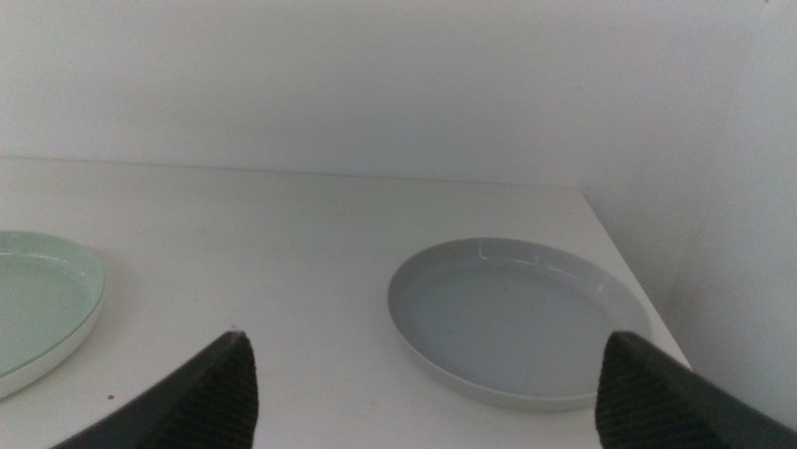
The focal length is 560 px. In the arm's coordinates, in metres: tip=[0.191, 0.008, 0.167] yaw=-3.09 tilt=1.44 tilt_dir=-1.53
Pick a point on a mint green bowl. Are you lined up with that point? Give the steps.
Mint green bowl: pixel (51, 270)
Spot straight below the gripper: below the image
Gap right in the image ≈ -0.255 m
Gap up in the image ≈ 0.269 m
Image right, in the arm's axes = (cos(yaw), sin(yaw)) = (cos(-3.09), sin(-3.09)) = (-0.999, -0.052)
Image up, in the arm's axes = (-sin(yaw), cos(yaw)) = (0.052, -0.999)
Move = gap right · image right + gap up · image up = -0.255 · (-0.999, -0.052) + 0.269 · (0.052, -0.999) = (0.269, -0.255) m
New position = tip + move = (0.191, 0.008) + (0.269, -0.255) = (0.460, -0.247) m
Distance to move = √(0.269² + (-0.255)²) = 0.371 m
Lined up (within 0.02 m)? 0.371 ≥ 0.02, so no
